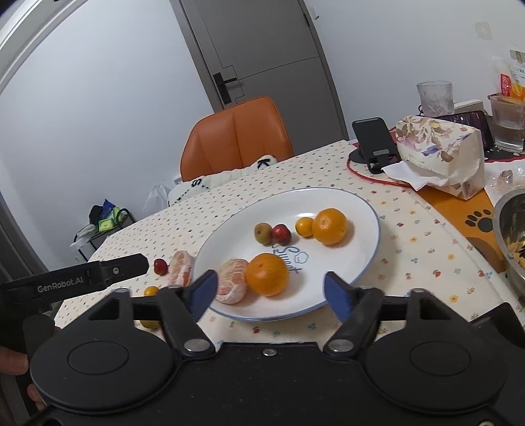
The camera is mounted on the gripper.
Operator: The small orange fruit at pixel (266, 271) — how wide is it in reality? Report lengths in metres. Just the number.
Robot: 0.042
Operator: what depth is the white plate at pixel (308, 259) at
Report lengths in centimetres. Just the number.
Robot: 26.3
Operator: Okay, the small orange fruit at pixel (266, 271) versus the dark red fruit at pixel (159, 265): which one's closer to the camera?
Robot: small orange fruit
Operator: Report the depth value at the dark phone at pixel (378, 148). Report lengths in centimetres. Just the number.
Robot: 38.9
